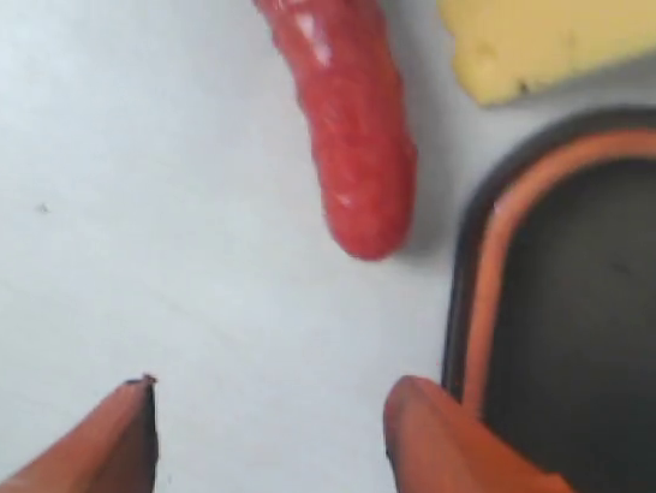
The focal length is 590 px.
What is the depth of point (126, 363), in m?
0.213
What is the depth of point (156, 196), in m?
0.196
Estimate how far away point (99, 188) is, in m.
0.199
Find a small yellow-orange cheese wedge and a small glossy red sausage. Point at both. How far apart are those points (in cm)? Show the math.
Small yellow-orange cheese wedge: at (535, 42), depth ≈ 15.0 cm
Small glossy red sausage: at (350, 134), depth ≈ 15.0 cm
Gap across the image ≈ 5.2 cm
Depth gap = 15.0 − 15.0 = 0.0 cm
Straight-line distance = √(gap across the image² + depth gap²) = √(5.2² + 0.0²) = 5.2 cm
